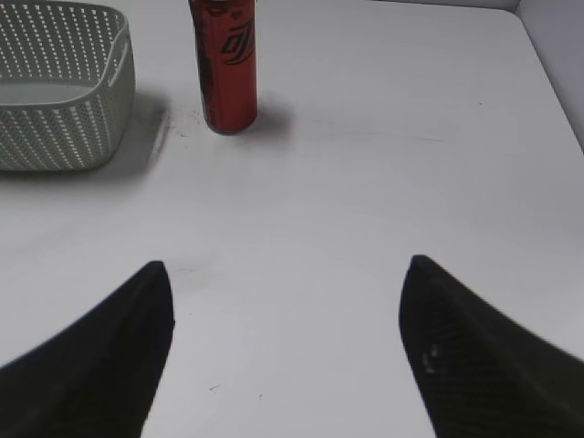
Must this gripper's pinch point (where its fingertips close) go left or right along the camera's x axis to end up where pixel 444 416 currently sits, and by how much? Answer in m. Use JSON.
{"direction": "right", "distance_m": 0.034}

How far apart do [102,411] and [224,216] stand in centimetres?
31.7

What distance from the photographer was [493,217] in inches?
15.72

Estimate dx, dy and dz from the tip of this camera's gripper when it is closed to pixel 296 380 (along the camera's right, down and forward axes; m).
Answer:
(0.003, 0.097, 0.188)

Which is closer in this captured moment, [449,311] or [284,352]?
[449,311]

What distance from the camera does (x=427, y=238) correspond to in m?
0.384

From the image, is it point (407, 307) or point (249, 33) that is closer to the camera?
point (407, 307)

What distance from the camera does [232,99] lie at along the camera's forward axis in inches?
16.61

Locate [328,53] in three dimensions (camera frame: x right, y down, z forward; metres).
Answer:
(0.042, -0.181, 0.545)

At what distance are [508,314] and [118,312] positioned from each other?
0.329 m

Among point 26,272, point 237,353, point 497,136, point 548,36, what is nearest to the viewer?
point 237,353

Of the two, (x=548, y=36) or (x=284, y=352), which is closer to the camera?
(x=284, y=352)

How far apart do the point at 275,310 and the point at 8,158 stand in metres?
0.259

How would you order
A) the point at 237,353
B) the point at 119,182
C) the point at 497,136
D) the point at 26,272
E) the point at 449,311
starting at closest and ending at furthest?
the point at 449,311
the point at 237,353
the point at 26,272
the point at 119,182
the point at 497,136

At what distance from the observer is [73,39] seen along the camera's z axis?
456mm

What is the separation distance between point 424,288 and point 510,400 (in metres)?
0.036

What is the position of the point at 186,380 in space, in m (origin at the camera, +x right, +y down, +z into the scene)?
(-0.073, 0.121, 0.308)

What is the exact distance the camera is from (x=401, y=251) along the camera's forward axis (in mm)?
375

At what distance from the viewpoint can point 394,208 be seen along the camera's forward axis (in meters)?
0.403

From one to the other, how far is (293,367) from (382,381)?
0.062 meters

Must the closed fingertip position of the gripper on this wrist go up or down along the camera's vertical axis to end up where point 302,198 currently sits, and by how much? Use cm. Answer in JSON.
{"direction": "up", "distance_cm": 2.9}

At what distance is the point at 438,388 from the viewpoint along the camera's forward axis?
0.328ft

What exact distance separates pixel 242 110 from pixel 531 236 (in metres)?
0.285

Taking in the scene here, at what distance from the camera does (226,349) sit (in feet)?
1.052

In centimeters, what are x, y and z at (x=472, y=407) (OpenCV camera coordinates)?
(3.3, 3.8, 8.4)

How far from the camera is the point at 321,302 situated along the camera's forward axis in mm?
345

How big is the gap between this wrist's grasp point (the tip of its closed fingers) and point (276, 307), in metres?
0.227
